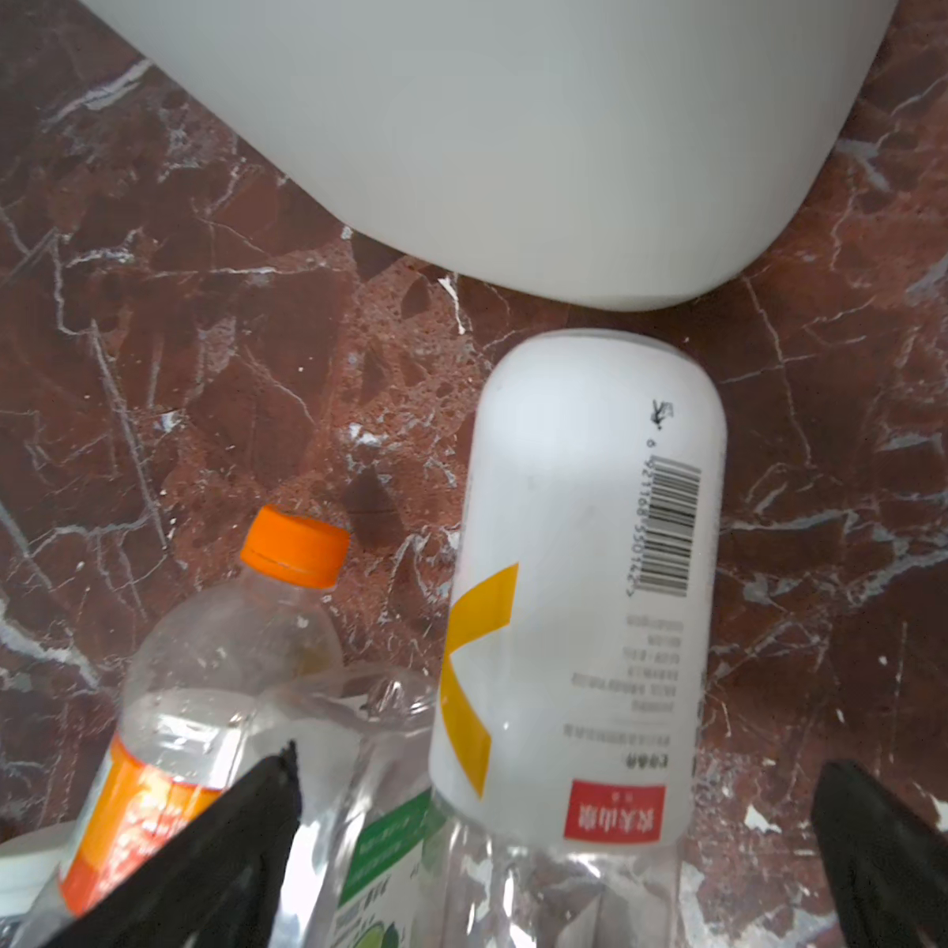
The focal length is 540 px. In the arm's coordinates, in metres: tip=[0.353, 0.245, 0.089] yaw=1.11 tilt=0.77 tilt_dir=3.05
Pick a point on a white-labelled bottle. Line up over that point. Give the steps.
White-labelled bottle: at (571, 689)
Going straight down, the gripper lands at: (566, 762)
Offset right in the image ≈ 0.001 m
Offset up in the image ≈ 0.013 m
Image right, in the arm's axes = (cos(yaw), sin(yaw)) = (cos(1.11), sin(1.11)) = (0.445, 0.896)
Image up, in the arm's axes = (-sin(yaw), cos(yaw)) = (-0.896, 0.445)
Move = offset right × image right + offset up × image up = 0.001 × (0.445, 0.896) + 0.013 × (-0.896, 0.445) = (-0.011, 0.007) m
Goal = tip + move = (0.353, 0.245) + (-0.011, 0.007) = (0.342, 0.252) m
Distance to move = √((-0.011)² + 0.007²) = 0.013 m
Lined up before the move (within 0.02 m)? 0.013 < 0.02, so yes
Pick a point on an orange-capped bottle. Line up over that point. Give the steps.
Orange-capped bottle: at (250, 633)
Going straight down, the gripper lands at: (566, 762)
Offset right in the image ≈ -0.101 m
Offset up in the image ≈ 0.022 m
Image right, in the arm's axes = (cos(yaw), sin(yaw)) = (cos(1.11), sin(1.11)) = (0.445, 0.896)
Image up, in the arm's axes = (-sin(yaw), cos(yaw)) = (-0.896, 0.445)
Move = offset right × image right + offset up × image up = -0.101 × (0.445, 0.896) + 0.022 × (-0.896, 0.445) = (-0.065, -0.081) m
Goal = tip + move = (0.353, 0.245) + (-0.065, -0.081) = (0.288, 0.164) m
Distance to move = √((-0.065)² + (-0.081)²) = 0.104 m
Lined up before the move (within 0.02 m)? 0.104 ≥ 0.02, so no
